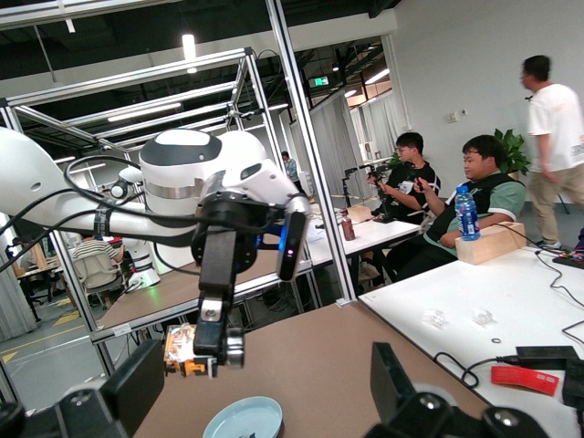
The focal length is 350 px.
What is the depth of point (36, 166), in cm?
48.0
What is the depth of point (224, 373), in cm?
107.2
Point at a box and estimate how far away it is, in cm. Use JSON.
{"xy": [497, 241], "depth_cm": 139.0}
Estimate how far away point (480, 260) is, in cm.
138.0
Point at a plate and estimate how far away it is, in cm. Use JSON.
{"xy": [250, 415], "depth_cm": 83.5}
